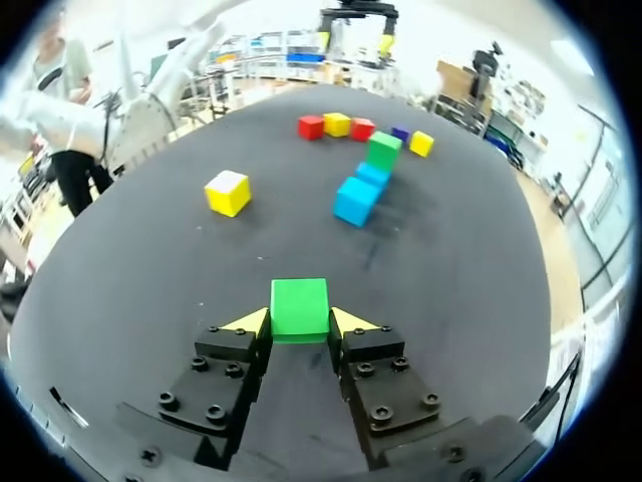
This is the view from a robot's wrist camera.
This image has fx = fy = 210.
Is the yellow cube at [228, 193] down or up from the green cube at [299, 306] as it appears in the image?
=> up
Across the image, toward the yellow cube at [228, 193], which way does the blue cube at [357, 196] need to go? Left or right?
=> left
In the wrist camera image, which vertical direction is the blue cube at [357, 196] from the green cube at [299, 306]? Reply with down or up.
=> up
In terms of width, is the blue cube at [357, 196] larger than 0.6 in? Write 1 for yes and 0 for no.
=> 1
